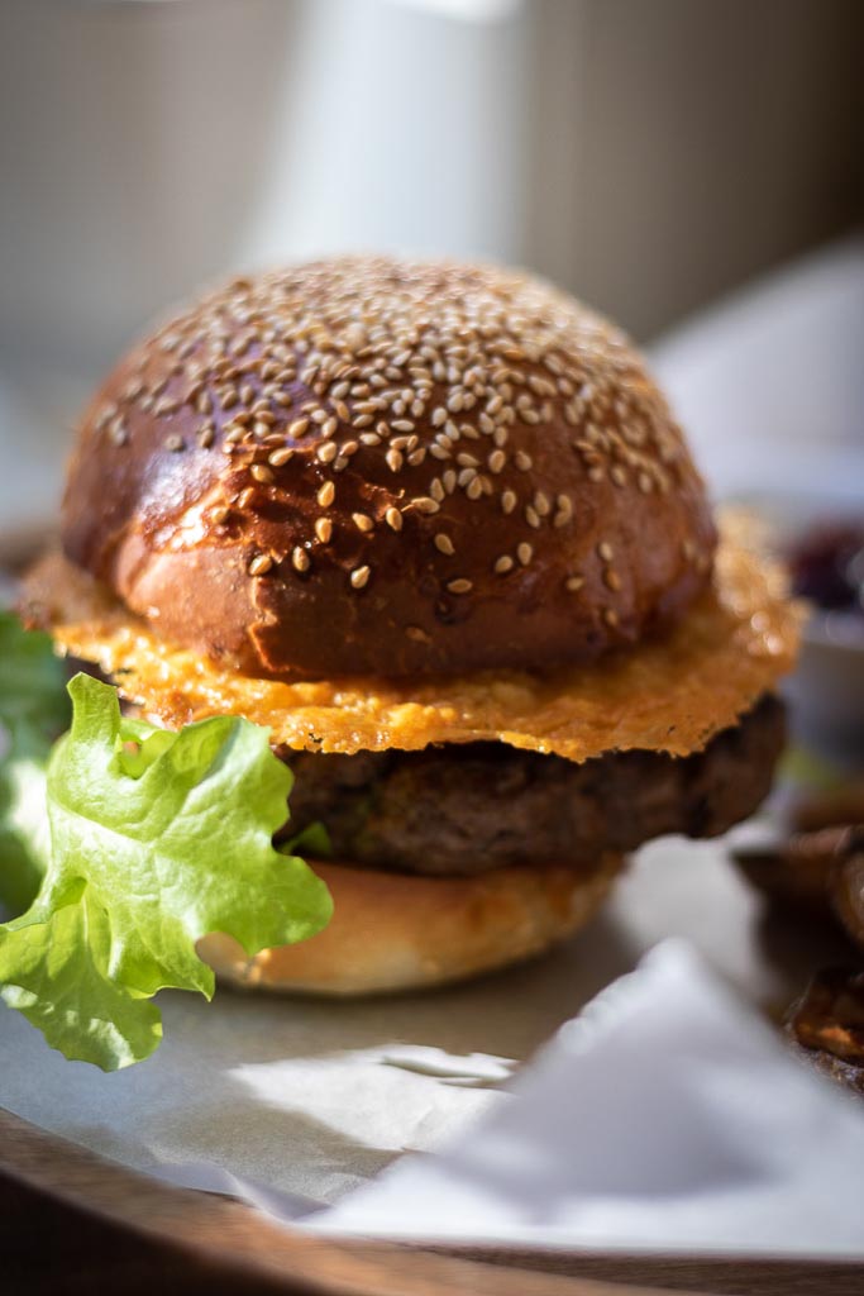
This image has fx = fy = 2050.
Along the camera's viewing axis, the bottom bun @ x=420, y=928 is 316 mm out.
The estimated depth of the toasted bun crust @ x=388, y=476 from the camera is 305 mm.
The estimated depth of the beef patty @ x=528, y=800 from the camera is 310 mm.
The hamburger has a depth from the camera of 302 mm.
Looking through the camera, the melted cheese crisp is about 300 mm away.
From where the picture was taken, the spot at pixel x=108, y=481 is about 325 mm away.
